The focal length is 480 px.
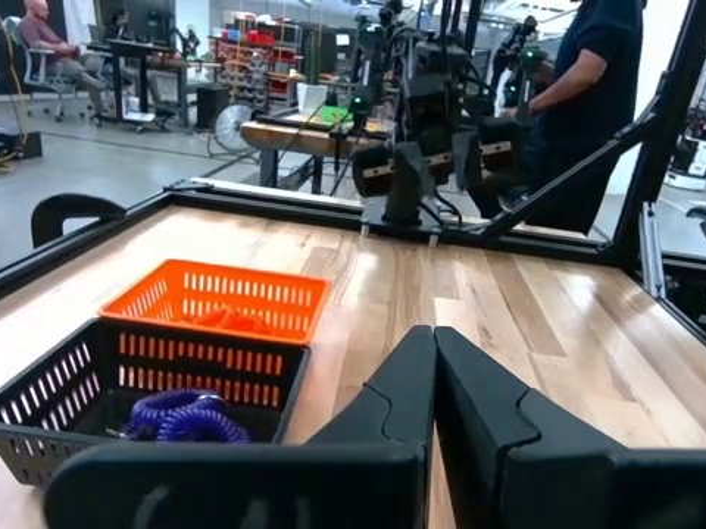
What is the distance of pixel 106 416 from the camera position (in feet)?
1.11

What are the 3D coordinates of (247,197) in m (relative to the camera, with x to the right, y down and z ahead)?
(-0.174, -0.112, 0.819)

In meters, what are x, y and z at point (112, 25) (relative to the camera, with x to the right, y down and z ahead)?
(-1.724, -1.724, 3.598)

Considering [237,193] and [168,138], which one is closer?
[237,193]

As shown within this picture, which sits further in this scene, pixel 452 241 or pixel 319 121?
pixel 319 121

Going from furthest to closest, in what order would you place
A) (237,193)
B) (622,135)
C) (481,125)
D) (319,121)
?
1. (319,121)
2. (237,193)
3. (622,135)
4. (481,125)

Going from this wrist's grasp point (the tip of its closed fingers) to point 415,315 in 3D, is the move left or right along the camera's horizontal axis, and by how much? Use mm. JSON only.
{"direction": "right", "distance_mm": 49}

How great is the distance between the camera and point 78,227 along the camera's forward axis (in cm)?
64.8

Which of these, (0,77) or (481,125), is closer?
(481,125)

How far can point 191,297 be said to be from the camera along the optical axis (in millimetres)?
461

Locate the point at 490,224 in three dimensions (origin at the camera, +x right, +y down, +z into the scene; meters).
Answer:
(0.224, -0.066, 0.758)

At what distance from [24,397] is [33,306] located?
0.677ft

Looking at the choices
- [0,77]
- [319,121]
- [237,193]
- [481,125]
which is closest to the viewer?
[481,125]

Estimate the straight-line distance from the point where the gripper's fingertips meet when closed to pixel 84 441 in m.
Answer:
0.22

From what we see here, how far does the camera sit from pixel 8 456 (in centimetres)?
26.4

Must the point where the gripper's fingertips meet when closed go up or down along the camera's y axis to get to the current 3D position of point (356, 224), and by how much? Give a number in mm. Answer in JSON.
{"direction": "up", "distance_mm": 85}

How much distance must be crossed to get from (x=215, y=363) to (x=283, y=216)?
1.473 ft

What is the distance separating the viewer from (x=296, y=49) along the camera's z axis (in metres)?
2.94

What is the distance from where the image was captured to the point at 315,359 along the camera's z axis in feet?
1.40

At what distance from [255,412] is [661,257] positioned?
24.01 inches

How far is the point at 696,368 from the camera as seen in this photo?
1.544ft

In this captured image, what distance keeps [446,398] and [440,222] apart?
0.70 metres

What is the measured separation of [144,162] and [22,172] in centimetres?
71.7

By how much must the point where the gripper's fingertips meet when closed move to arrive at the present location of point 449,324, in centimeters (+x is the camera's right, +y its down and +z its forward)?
(8.5, 4.5, 40.3)

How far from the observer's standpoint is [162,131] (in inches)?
161.44

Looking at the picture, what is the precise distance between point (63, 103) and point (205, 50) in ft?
4.22

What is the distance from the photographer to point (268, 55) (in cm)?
299.8
